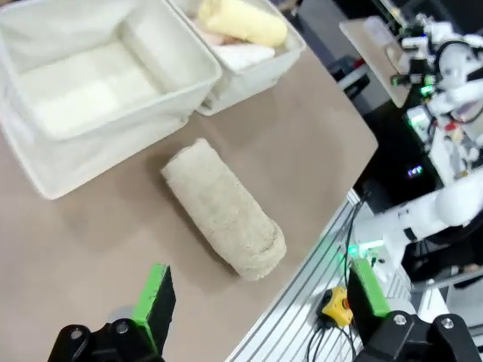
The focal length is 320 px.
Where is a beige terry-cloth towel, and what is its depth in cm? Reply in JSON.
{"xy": [224, 211], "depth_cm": 42.0}
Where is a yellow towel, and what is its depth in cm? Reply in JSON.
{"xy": [224, 14], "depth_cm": 52.1}
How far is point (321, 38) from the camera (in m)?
3.450
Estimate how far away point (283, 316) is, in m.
0.670
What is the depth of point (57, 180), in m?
0.328
